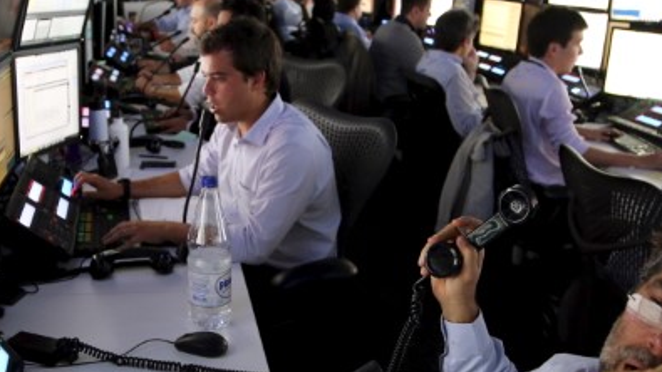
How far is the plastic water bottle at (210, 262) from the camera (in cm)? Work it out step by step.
Endpoints: (209, 175), (209, 330)
Actual size ≈ 34.6 cm
Apparent size = 330 - 175 = 155 px
Focal length ≈ 770 px
Distance from the camera = focal length · actual size / apparent size = 770 · 34.6 / 155 = 171.9 cm
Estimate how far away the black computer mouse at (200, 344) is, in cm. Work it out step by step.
Endpoints: (173, 341), (228, 346)
Actual size ≈ 11.0 cm
Apparent size = √((228 - 173)² + (346 - 341)²) = 55 px
Distance from the camera = focal length · actual size / apparent size = 770 · 11.0 / 55 = 154.0 cm
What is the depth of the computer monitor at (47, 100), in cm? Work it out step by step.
Endpoints: (43, 48), (48, 149)
Actual size ≈ 32.6 cm
Apparent size = √((48 - 43)² + (149 - 48)²) = 101 px
Distance from the camera = focal length · actual size / apparent size = 770 · 32.6 / 101 = 248.5 cm
